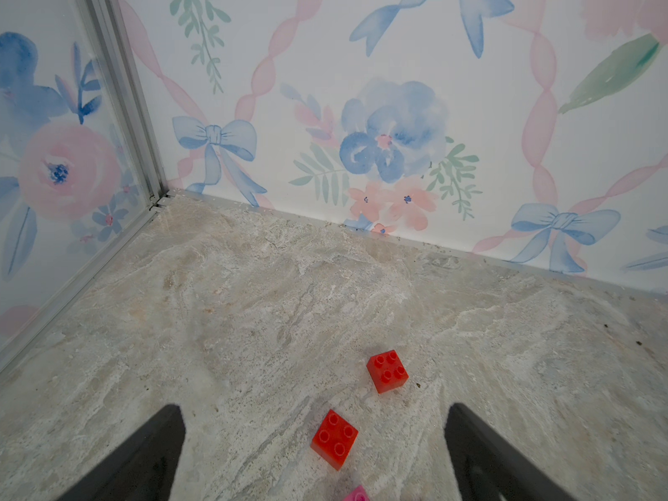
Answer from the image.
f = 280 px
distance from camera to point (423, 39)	34.5 cm
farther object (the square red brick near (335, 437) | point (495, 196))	point (495, 196)
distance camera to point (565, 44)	33.5 cm
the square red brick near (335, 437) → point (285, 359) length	9.3 cm
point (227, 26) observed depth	35.7 cm
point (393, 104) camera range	39.0 cm
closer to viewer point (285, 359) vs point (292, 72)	point (285, 359)
